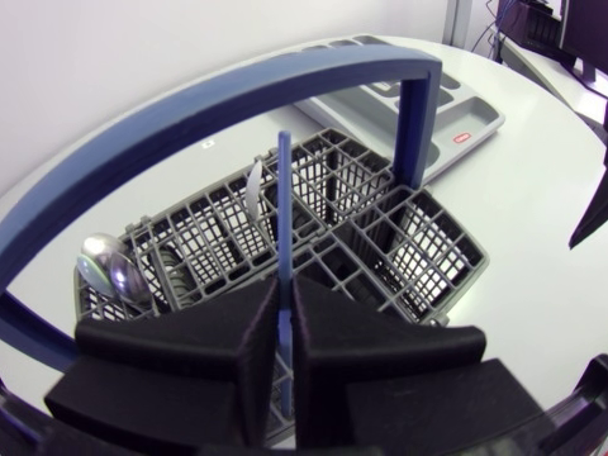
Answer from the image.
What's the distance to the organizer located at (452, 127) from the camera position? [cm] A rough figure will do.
~39 cm

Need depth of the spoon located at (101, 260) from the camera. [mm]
~122 mm

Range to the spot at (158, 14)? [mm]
~399 mm

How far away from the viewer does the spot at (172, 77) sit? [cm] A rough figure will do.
~52 cm

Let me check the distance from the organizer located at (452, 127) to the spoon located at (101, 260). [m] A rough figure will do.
~0.47 m

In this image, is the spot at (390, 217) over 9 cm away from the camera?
yes

